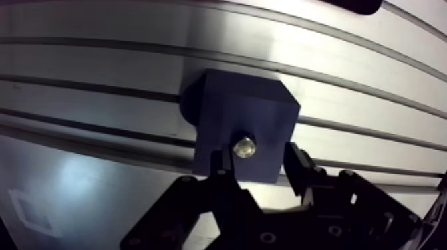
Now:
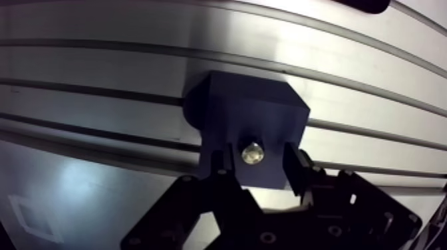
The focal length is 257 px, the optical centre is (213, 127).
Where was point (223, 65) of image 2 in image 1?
[218, 64]
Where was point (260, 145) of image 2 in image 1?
[252, 139]
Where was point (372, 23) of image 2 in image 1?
[364, 24]
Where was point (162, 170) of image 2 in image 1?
[159, 165]
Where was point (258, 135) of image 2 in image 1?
[250, 130]
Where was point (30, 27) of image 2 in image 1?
[32, 25]
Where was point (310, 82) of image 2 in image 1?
[303, 81]
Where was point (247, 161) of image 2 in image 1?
[239, 154]
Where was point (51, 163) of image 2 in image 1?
[51, 158]
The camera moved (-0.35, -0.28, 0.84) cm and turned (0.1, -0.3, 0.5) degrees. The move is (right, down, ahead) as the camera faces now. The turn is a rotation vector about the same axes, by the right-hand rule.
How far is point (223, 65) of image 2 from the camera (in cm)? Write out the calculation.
Same point in image 1: (218, 64)
Lens distortion: small
With the camera's turn undone = (218, 64) rotated by (-0.1, 0.3, -0.5) degrees = (219, 64)
Parallax in x = 219 - 223 = -4 px, too small to triangulate
Estimated depth ≈ 23.3 cm
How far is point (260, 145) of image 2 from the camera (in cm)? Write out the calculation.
Same point in image 1: (252, 139)
Lens distortion: small
With the camera's turn undone = (252, 139) rotated by (-0.1, 0.3, -0.5) degrees = (253, 139)
Parallax in x = 253 - 260 = -7 px, too small to triangulate
Estimated depth ≈ 18.0 cm
